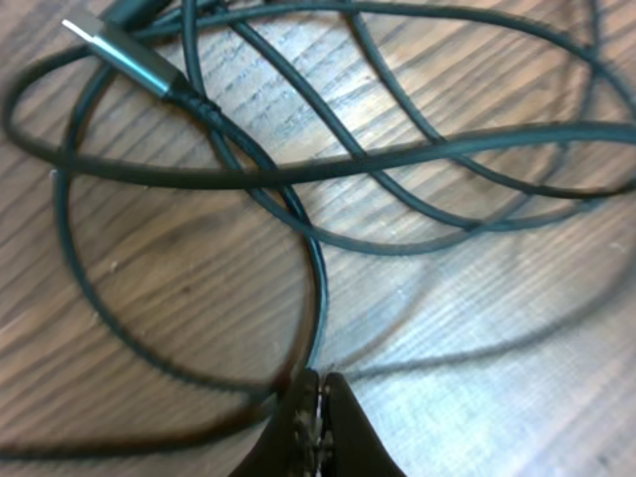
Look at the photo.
Prompt: Depth of the spot at [546, 194] from the viewer?
Response: Roughly 0.167 m.

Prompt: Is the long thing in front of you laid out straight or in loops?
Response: In loose loops

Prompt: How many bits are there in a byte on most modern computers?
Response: Eight bits

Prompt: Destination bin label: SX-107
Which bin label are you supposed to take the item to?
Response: It should go to the bin labelled SX-107.

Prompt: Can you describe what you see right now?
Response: A dark cable with a silvery plug lies in loose loops on a wood-grained surface, with the tips of my black gripper at the bottom.

Prompt: What's the depth of the silvery plug at [119, 41] in this frame?
Response: Roughly 0.131 m.

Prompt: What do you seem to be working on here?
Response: I seem to be handling or picking up a loose cable.

